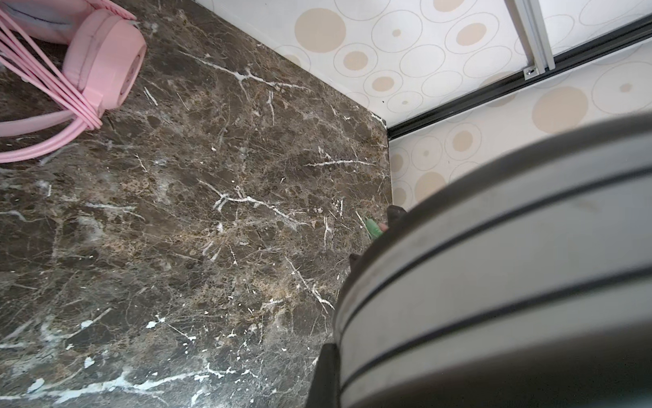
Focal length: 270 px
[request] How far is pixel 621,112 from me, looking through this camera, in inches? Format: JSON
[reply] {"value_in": 20.6}
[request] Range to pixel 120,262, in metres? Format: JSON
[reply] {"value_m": 0.356}
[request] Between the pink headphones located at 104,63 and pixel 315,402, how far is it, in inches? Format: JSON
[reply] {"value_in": 14.7}
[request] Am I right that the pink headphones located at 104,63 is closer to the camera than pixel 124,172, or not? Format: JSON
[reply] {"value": true}
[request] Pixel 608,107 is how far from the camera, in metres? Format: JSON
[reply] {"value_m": 0.539}
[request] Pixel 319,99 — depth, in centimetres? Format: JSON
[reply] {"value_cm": 66.2}
